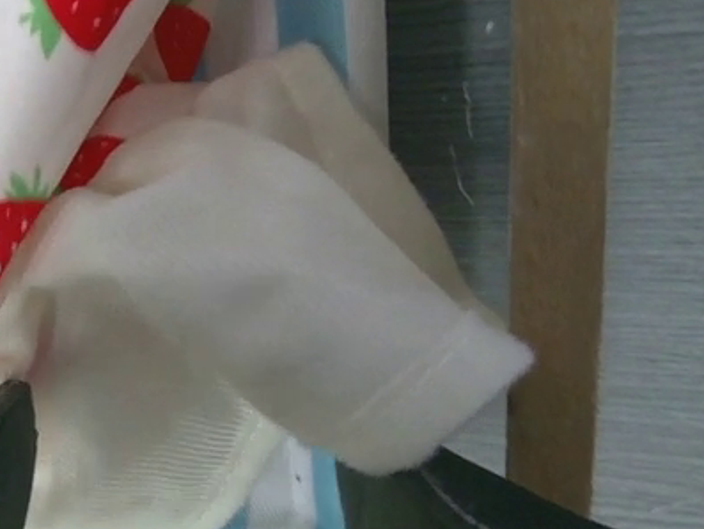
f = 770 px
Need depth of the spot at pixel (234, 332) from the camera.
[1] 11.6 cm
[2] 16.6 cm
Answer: 1
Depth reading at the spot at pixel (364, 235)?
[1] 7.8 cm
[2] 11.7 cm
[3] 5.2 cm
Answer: 2
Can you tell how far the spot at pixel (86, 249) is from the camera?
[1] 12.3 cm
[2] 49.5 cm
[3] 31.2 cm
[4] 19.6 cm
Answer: 1
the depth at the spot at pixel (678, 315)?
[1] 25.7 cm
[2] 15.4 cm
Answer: 1
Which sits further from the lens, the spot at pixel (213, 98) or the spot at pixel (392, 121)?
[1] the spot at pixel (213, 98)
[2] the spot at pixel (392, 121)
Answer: 2
